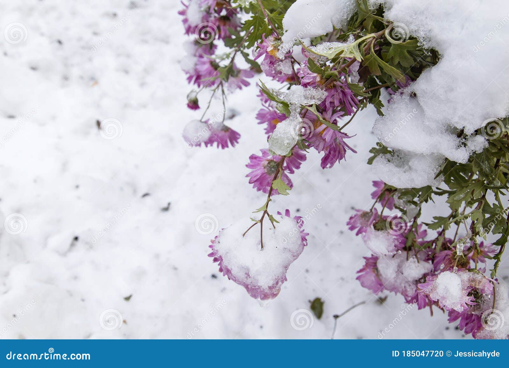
Please verify whether the lens is less than 1 m from the serrated green leaf located at (402, 53). (yes/no) -> yes
Which one is farther, camera-wise: the clump of snow on flower located at (256, 259) or the green leaf located at (342, 49)? -> clump of snow on flower
Can you tell if the drooping flower stem located at (267, 204) is more than 0.3 m away from the camera? (yes/no) -> yes
Is the camera closer to the point at (410, 276) than to the point at (429, 30)? (yes/no) -> no
Checking: how far is the point at (446, 281) from my camera right now? Give it in m. Digits only. -> 0.52
Find the distance between the point at (233, 244) and the camera. Give it in m. Digits only. -> 0.55
Give an estimate of the distance between the clump of snow on flower located at (256, 259) and the green leaf located at (342, 49). Give it in m. Digits only. -> 0.22
